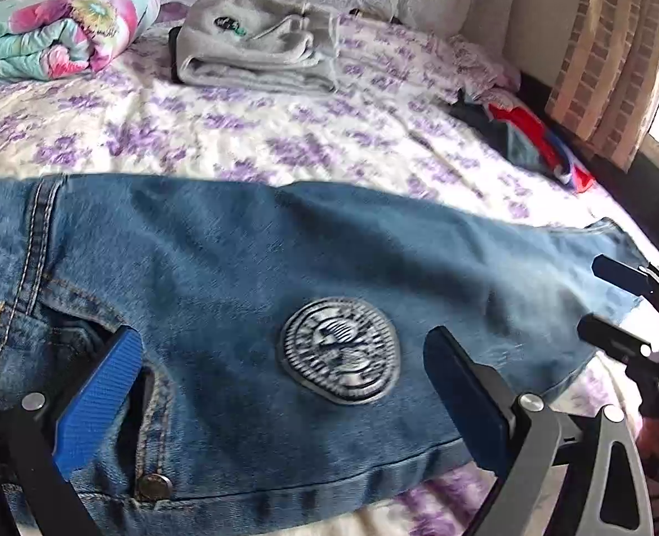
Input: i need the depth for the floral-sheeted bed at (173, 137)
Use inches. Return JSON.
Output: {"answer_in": 10.3}
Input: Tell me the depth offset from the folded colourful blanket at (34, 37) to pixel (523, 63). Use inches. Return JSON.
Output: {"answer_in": 23.1}
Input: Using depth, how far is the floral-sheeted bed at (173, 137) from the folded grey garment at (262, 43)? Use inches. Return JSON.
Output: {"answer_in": 8.8}
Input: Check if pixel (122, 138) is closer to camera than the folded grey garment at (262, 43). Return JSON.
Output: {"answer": true}
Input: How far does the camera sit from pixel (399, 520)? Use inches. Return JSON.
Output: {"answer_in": 4.2}
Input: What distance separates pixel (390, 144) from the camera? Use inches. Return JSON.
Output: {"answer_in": 14.6}
